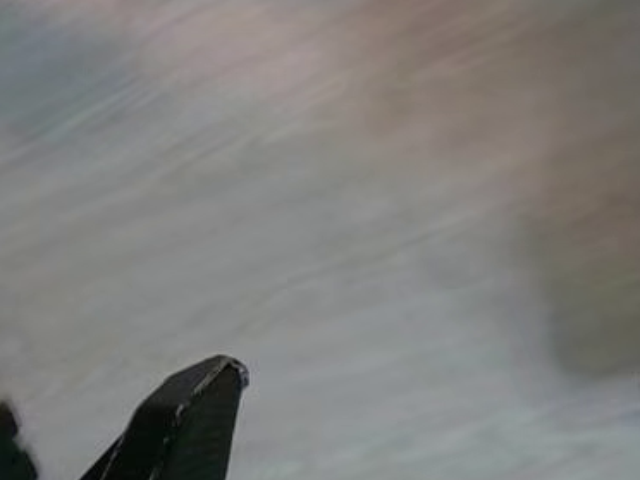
What's the camera's distance to the spot at x=277, y=276? about 627 millimetres
I'm wondering how far the spot at x=322, y=446 is from the spot at x=224, y=246. about 205 millimetres
Distance of the spot at x=59, y=16 from camera < 330 millimetres? Answer yes or no. no
Is the spot at x=229, y=112 nearer than 390 millimetres to the camera or not? Answer yes or no. no
Distance, the spot at x=74, y=114 to the spot at x=217, y=97? about 138 millimetres
What's the z-distance of the spot at x=322, y=446 from the camera? about 652 millimetres
Depth of the spot at x=224, y=246 from the viewer? about 639 millimetres
